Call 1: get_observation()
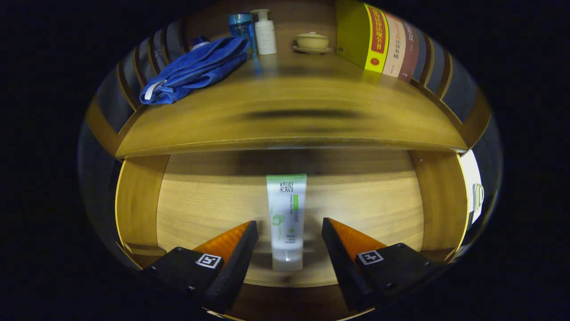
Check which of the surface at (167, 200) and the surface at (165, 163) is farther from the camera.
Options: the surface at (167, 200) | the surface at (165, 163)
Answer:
the surface at (165, 163)
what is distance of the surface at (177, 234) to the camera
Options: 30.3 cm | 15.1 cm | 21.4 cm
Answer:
15.1 cm
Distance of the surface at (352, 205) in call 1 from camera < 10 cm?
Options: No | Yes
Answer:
No
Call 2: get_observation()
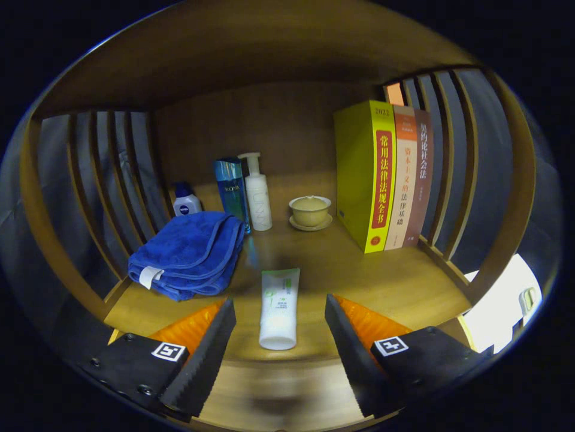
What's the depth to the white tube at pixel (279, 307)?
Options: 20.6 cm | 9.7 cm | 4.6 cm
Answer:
20.6 cm
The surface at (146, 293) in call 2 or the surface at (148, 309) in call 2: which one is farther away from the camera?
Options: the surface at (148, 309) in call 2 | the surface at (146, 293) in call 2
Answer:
the surface at (146, 293) in call 2
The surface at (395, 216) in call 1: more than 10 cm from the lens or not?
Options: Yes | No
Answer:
Yes
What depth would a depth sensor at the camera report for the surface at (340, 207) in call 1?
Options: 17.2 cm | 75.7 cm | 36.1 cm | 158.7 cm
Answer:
17.2 cm
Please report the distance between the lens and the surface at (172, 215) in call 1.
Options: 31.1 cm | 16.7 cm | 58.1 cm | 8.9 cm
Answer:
16.7 cm
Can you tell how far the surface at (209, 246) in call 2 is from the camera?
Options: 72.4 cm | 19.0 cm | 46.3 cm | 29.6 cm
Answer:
29.6 cm
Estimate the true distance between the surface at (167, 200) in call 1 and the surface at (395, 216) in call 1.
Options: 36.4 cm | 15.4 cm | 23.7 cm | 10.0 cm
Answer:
36.4 cm
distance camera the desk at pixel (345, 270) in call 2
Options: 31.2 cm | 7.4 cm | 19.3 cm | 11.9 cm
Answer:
31.2 cm
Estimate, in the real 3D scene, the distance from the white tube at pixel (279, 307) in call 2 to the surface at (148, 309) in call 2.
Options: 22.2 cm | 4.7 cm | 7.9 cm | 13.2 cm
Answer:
22.2 cm
